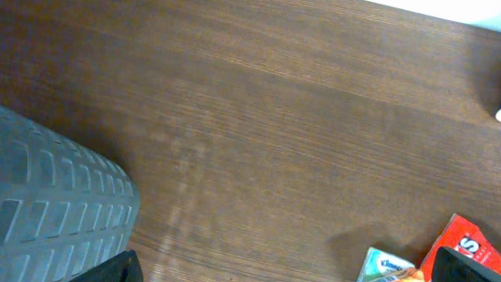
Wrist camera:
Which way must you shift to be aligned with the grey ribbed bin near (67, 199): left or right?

That's left.

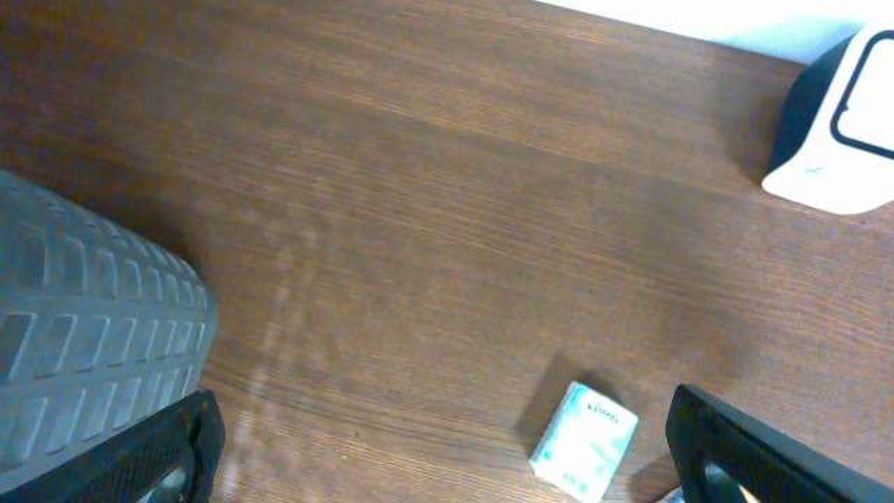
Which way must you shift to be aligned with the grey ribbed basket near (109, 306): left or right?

That's left.

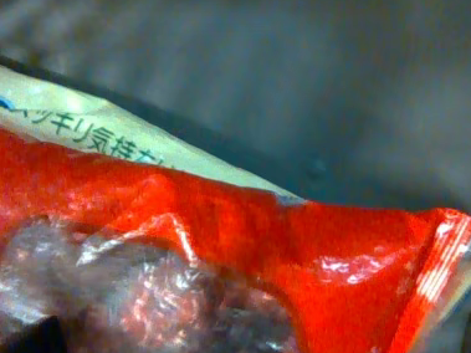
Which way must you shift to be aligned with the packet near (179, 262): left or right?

That's left.

